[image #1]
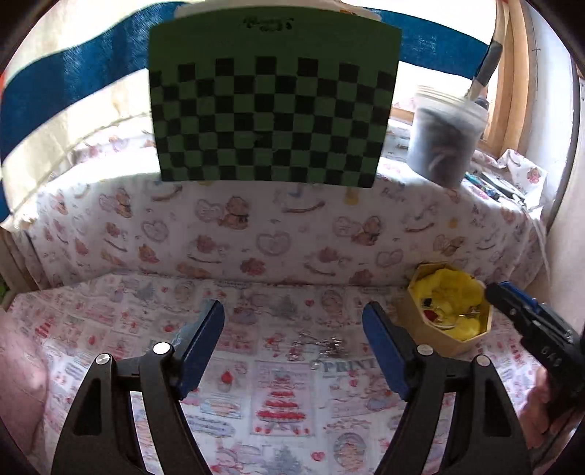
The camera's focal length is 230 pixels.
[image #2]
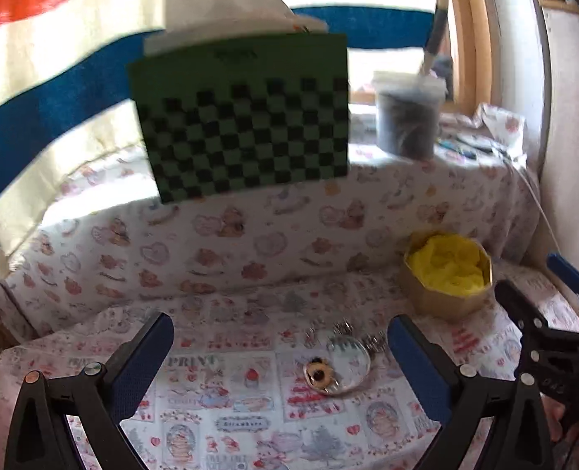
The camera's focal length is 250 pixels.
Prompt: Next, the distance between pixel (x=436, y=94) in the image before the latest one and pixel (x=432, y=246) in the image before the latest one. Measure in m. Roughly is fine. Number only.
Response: 0.17

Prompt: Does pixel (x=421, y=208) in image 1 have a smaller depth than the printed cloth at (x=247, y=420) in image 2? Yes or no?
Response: No

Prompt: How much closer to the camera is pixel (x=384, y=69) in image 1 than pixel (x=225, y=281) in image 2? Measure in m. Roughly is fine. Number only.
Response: 0.19

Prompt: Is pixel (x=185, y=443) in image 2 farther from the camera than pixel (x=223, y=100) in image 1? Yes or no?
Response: Yes

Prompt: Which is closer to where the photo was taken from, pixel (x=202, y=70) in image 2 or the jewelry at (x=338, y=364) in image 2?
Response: pixel (x=202, y=70) in image 2

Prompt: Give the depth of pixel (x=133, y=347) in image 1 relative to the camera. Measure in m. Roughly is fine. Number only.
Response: 0.17

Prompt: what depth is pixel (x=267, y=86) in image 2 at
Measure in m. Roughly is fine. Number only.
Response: 0.16

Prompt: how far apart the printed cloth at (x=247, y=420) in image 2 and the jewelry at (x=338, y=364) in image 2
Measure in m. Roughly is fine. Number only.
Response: 0.10

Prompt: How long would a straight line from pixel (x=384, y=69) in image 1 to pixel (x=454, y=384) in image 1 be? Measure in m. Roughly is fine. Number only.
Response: 0.17

